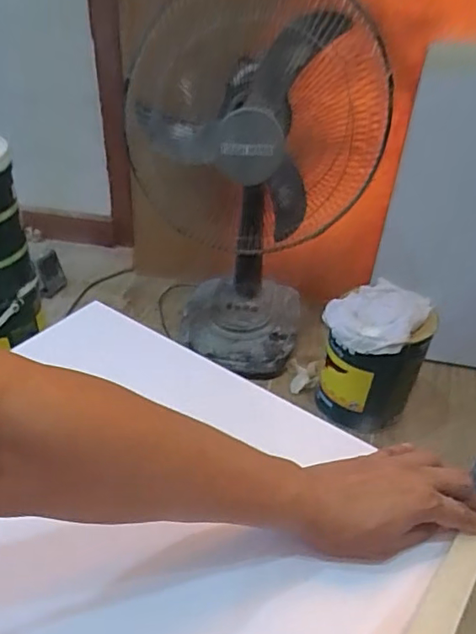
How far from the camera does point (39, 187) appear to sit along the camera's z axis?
158.2 cm

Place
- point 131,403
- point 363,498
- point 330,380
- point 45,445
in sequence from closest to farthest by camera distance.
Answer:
point 45,445 < point 131,403 < point 363,498 < point 330,380

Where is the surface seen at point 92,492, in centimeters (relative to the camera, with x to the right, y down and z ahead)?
(-7.9, 9.5, 27.5)

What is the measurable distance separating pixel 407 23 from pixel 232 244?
0.45 meters

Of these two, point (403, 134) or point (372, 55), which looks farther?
point (403, 134)

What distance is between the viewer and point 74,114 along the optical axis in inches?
56.96

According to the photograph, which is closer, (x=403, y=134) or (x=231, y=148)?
(x=231, y=148)

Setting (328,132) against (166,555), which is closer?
(166,555)

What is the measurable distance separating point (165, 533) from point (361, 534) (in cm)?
15.3

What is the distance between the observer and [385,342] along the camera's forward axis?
875mm

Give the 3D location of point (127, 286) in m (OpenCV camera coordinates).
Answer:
(-0.279, -0.068, 1.377)

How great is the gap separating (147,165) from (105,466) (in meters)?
0.77

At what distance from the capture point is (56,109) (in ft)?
4.78

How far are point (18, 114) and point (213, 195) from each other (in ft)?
2.75

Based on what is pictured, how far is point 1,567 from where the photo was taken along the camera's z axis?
38.3 centimetres

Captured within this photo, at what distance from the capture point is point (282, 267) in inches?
54.17

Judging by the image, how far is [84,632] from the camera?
348mm

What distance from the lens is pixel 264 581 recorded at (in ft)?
1.28

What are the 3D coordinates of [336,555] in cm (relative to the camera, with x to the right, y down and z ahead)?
(7.7, 18.6, 40.7)

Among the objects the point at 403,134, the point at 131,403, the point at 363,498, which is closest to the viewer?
the point at 131,403

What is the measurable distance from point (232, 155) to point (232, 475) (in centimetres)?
66.0

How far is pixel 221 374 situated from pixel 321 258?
0.79m

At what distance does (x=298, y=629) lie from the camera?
14.04 inches
